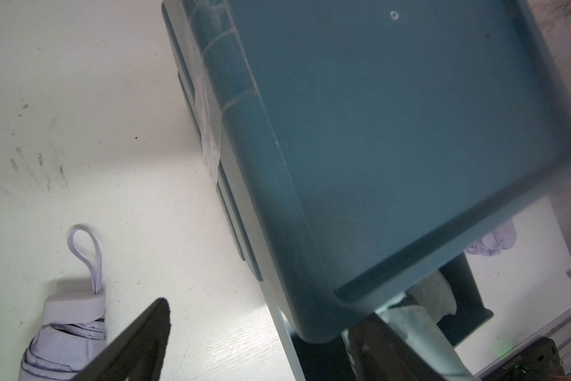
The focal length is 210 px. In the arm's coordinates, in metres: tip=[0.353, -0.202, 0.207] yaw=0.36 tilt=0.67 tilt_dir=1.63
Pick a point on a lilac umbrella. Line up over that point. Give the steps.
Lilac umbrella: pixel (67, 330)
Going straight down, the gripper lands at: (229, 253)
Gap right in the image ≈ -0.166 m
Gap up in the image ≈ -0.063 m
Image right, in the arm's axes = (cos(yaw), sin(yaw)) = (cos(0.36), sin(0.36)) = (0.936, 0.352)
Image up, in the arm's axes = (-sin(yaw), cos(yaw)) = (-0.352, 0.936)
Move = gap right * image right + gap up * image up = -0.166 * (0.936, 0.352) + (-0.063) * (-0.352, 0.936) = (-0.133, -0.117) m
Target = tip + move = (0.353, -0.202) + (-0.133, -0.117) = (0.220, -0.319) m
Length of the move = sqrt((-0.133)^2 + (-0.117)^2) = 0.177 m
Already lined up (within 0.02 m)? 0.177 >= 0.02, so no
